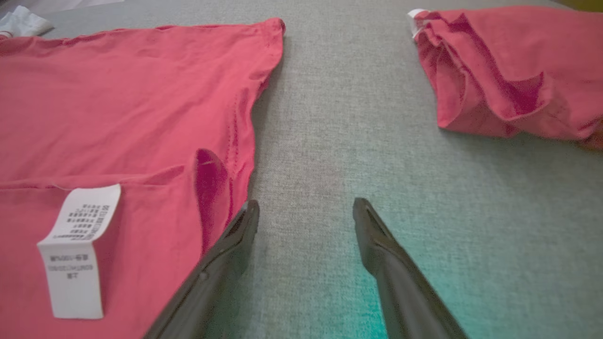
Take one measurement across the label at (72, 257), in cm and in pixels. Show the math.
True size ≈ 6.0 cm
Edge pixels: (64, 318), (83, 188)
Size in pixels = sqrt((83 - 64)^2 + (318 - 188)^2) = 131 px
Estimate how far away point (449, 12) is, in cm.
13.6
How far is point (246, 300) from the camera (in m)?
0.100
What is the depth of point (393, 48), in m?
0.173
